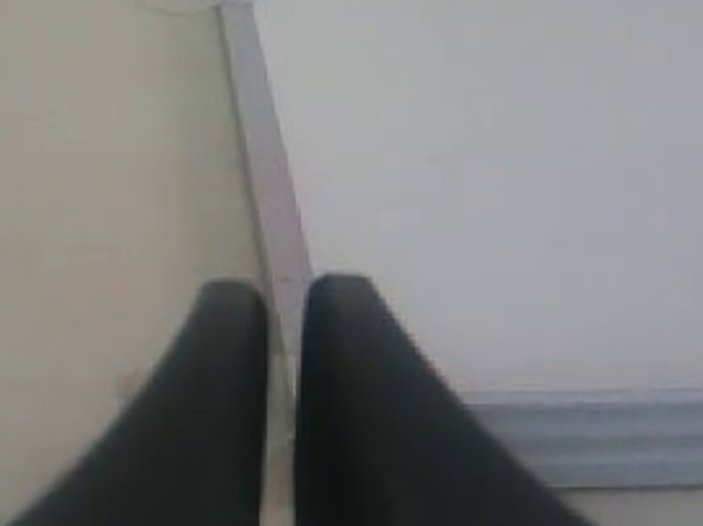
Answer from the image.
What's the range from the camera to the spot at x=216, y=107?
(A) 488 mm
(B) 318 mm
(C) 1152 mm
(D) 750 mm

(A)

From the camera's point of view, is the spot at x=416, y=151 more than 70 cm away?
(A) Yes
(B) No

(B)

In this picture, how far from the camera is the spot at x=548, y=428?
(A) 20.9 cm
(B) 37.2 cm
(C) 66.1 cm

(B)

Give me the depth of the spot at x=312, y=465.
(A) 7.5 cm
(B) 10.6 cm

(B)

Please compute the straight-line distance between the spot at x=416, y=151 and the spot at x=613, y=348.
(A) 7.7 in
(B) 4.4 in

(B)

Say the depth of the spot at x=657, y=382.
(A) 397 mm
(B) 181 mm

(A)

